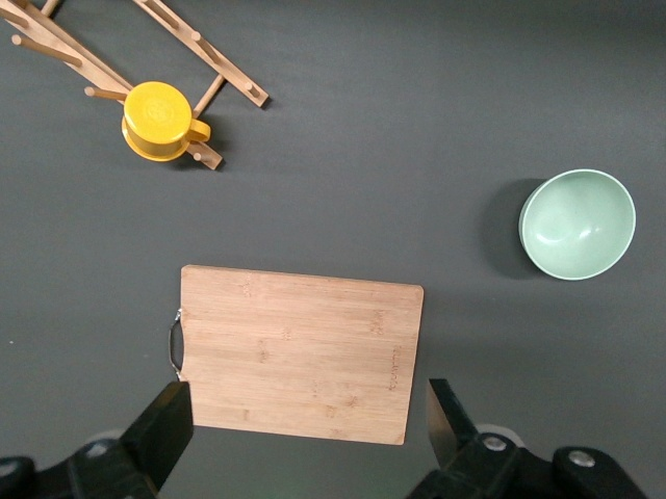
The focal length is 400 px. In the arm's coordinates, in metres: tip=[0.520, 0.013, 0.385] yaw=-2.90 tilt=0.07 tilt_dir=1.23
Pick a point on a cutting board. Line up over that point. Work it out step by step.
Cutting board: at (306, 356)
Where the gripper would land: (340, 256)
Error right in the image ≈ -0.050 m
Error up in the image ≈ -0.139 m
Image right, in the arm's axes = (cos(yaw), sin(yaw)) = (cos(-2.90), sin(-2.90)) = (-0.971, -0.239)
Image up, in the arm's axes = (-sin(yaw), cos(yaw)) = (0.239, -0.971)
Move = error right * image right + error up * image up = -0.050 * (-0.971, -0.239) + (-0.139) * (0.239, -0.971) = (0.015, 0.147) m
Target = tip + move = (0.520, 0.013) + (0.015, 0.147) = (0.535, 0.160) m
Distance to move = sqrt(0.015^2 + 0.147^2) = 0.148 m
Already lined up (within 0.02 m)? 0.148 >= 0.02, so no
